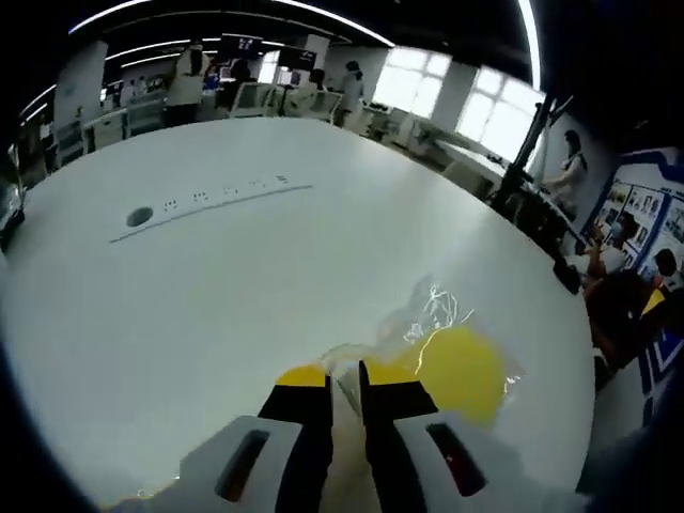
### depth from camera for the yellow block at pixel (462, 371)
10.7 cm.

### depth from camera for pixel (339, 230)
25.4 cm.

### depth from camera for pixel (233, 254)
18.8 cm.

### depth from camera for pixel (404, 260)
24.2 cm.

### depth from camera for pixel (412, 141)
433.1 cm.

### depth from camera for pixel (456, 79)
310.8 cm.

